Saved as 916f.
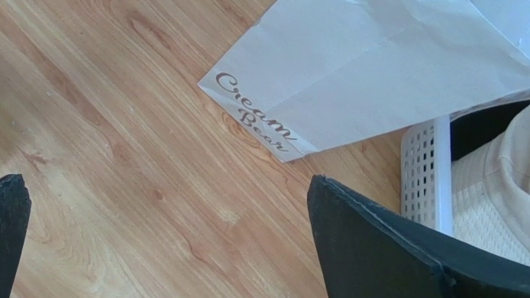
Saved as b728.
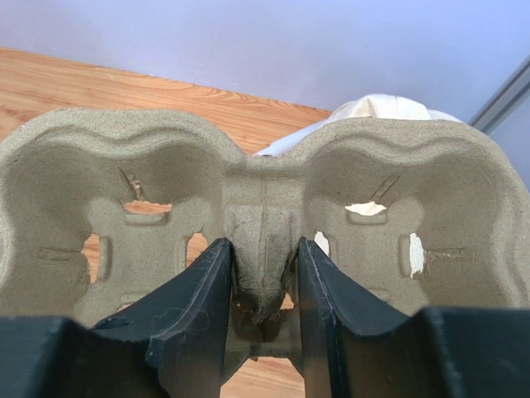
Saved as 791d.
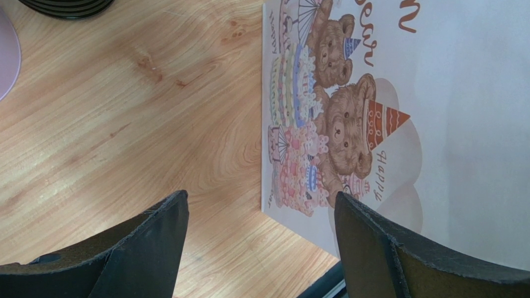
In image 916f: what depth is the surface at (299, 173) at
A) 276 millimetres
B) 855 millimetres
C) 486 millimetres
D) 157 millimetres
C) 486 millimetres
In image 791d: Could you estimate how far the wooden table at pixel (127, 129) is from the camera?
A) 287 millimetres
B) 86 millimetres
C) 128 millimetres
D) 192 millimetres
A) 287 millimetres
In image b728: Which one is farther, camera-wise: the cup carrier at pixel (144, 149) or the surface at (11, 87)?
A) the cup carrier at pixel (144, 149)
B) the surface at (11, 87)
B) the surface at (11, 87)
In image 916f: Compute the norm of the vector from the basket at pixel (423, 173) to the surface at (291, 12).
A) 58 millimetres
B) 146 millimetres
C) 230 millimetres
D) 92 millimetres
C) 230 millimetres
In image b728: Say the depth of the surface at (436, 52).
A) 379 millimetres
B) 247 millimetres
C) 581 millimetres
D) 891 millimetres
C) 581 millimetres
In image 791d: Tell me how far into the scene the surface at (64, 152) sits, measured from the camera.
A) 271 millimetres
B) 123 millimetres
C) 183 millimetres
A) 271 millimetres
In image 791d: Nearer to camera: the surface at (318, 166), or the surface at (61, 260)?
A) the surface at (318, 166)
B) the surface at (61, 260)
B) the surface at (61, 260)
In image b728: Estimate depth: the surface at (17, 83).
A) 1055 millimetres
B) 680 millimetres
B) 680 millimetres
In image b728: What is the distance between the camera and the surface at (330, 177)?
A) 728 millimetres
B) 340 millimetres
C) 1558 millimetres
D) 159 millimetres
D) 159 millimetres
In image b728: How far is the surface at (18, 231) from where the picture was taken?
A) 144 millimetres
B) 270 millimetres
A) 144 millimetres
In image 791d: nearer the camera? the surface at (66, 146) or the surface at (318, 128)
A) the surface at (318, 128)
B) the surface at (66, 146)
A) the surface at (318, 128)
